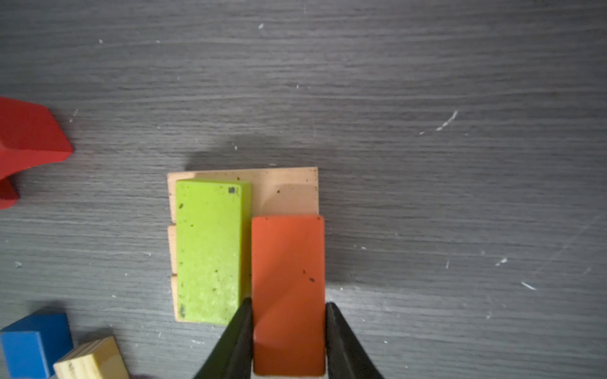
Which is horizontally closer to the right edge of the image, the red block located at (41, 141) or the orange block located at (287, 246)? the orange block
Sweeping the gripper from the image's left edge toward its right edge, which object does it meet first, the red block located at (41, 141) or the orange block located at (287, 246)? the red block
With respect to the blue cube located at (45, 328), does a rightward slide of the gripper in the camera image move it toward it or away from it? away from it
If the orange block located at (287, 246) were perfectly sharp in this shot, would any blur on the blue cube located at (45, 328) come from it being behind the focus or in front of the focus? behind the focus
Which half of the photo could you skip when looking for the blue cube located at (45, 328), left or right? right
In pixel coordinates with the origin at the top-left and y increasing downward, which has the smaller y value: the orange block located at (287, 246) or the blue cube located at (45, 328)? the orange block
